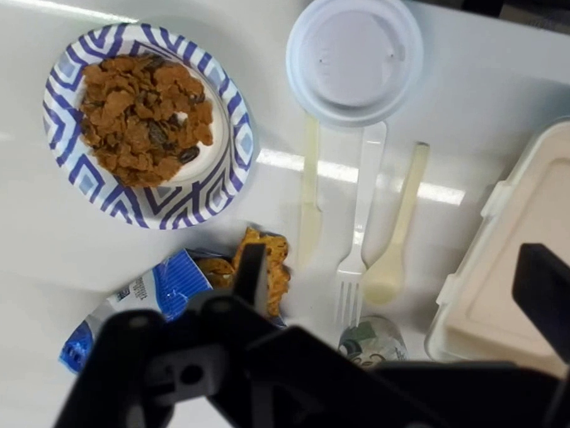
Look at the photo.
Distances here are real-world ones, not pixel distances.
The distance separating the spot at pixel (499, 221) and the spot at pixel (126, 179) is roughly 30 cm.
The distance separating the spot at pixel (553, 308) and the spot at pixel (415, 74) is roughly 22 cm.
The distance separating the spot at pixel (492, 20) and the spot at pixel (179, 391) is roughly 31 cm.
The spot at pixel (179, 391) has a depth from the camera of 12 cm.
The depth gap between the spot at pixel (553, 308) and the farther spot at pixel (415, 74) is 18 cm.
